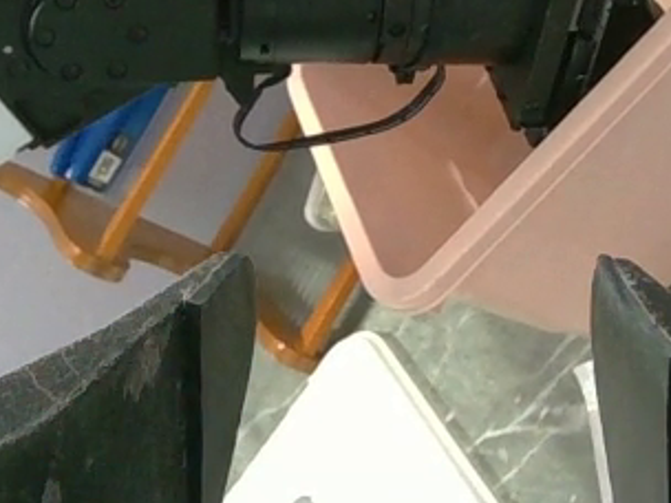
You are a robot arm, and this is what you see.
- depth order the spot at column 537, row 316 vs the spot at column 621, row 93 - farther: the spot at column 537, row 316
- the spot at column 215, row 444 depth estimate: 0.137 meters
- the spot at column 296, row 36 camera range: 0.326 meters
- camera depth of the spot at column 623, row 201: 0.389 meters
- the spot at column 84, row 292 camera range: 0.792 meters
